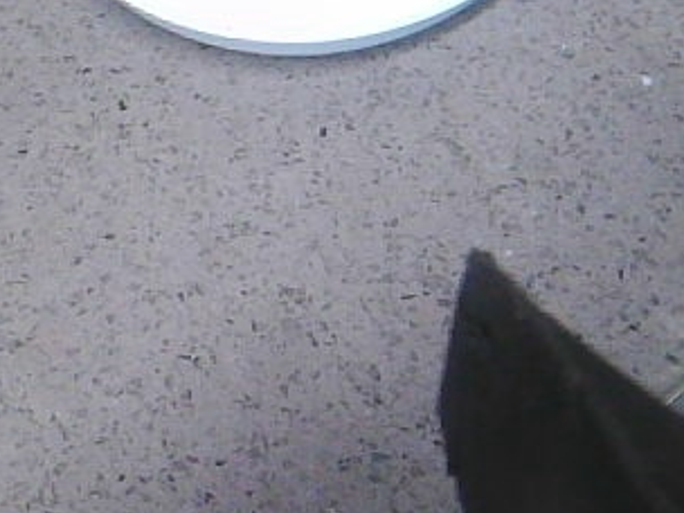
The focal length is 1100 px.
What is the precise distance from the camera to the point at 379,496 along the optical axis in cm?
28.3

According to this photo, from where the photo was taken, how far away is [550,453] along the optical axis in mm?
100

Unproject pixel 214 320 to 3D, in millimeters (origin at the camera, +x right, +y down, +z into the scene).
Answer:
(-34, 17, 300)

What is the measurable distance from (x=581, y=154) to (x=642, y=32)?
4.9 cm

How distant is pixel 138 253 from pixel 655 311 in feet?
0.452

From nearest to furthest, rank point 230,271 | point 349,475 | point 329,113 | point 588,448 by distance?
1. point 588,448
2. point 349,475
3. point 230,271
4. point 329,113

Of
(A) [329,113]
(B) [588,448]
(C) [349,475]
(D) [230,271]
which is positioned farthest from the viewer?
(A) [329,113]

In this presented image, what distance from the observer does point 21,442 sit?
28.4cm

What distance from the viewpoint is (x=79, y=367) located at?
29.3 cm

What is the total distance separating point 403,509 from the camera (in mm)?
282

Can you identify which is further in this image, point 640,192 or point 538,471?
point 640,192

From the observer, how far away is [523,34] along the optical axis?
34.2cm

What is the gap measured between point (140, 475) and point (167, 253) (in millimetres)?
61

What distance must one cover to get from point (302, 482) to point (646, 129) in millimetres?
141

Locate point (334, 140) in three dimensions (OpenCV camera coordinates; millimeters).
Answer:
(-2, -34, 324)

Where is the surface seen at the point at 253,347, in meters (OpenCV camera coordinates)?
(-0.024, 0.024, 0.297)

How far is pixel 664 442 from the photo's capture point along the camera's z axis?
90 millimetres

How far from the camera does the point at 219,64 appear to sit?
1.099 feet

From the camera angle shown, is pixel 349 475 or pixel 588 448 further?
pixel 349 475

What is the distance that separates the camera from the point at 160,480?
28.2 centimetres

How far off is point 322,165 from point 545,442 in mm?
224

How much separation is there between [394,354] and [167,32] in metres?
0.124
